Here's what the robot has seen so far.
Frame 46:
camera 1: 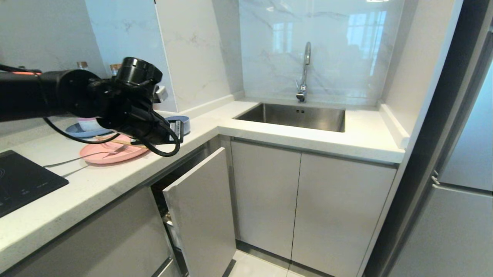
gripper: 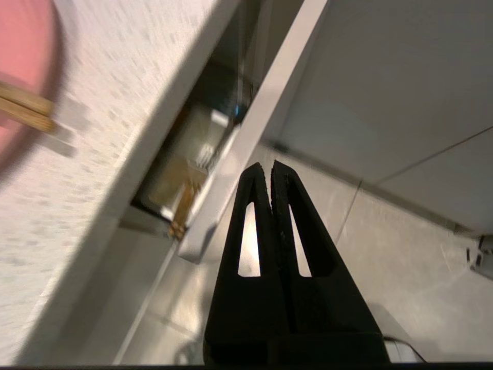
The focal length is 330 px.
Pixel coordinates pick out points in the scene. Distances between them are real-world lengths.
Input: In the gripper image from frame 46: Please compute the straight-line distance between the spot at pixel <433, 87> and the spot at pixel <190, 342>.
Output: Estimated: 89.0 centimeters.
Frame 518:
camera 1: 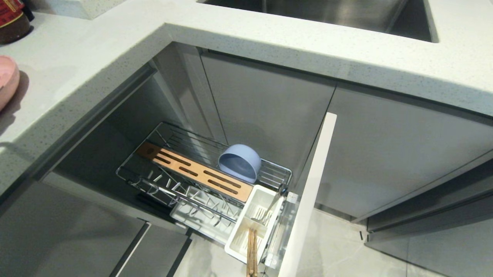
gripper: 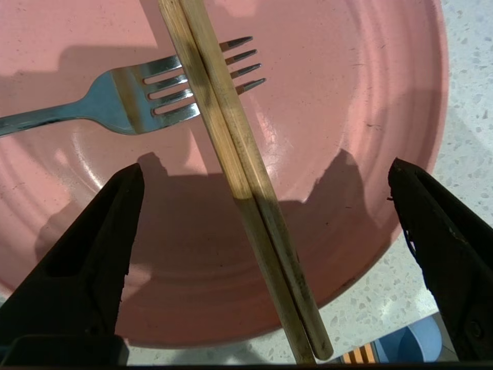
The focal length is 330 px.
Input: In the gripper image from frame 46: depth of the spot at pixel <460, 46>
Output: I'd say 41.7 centimeters.
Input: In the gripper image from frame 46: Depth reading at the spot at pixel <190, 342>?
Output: 97.0 centimeters from the camera.
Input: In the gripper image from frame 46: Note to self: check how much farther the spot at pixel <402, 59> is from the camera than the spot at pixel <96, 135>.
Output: by 26.6 centimeters
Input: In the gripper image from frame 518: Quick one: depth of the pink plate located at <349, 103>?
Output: It's about 15.3 centimeters away.
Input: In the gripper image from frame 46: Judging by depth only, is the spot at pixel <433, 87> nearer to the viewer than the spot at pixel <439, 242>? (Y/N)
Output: Y
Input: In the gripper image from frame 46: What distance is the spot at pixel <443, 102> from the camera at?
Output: Maybe 51.8 centimeters.
